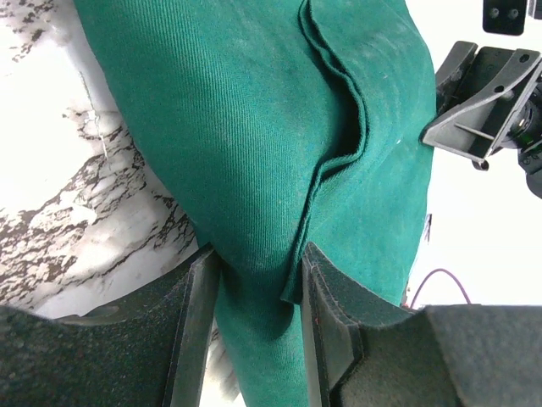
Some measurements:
Question: Which would the camera see as farther away: the spot at 460,365 or the spot at 461,202?
[a] the spot at 461,202
[b] the spot at 460,365
Answer: a

Question: How far away from the viewer does the spot at 99,89 sit?
[a] 0.184 meters
[b] 0.108 meters
Answer: b

Question: From where this photo was taken, how far away is the spot at 5,93?
[a] 0.051 meters
[b] 0.088 meters
Answer: b

